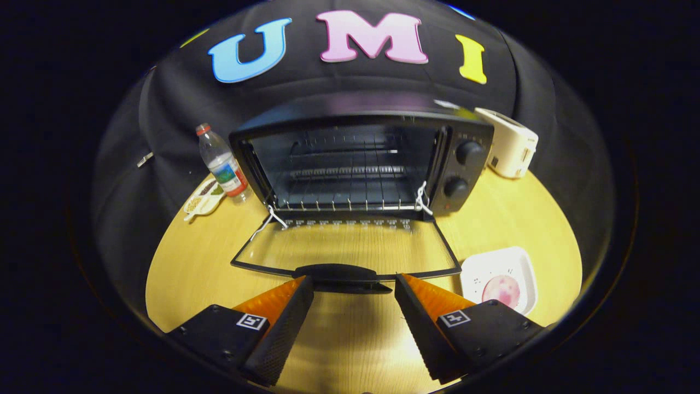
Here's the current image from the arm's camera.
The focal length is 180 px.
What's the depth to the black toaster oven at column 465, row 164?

approximately 192 millimetres

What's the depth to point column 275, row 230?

approximately 278 millimetres

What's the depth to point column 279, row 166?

approximately 281 millimetres

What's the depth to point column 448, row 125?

approximately 159 millimetres

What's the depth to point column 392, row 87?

approximately 458 millimetres

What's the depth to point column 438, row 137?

approximately 183 millimetres

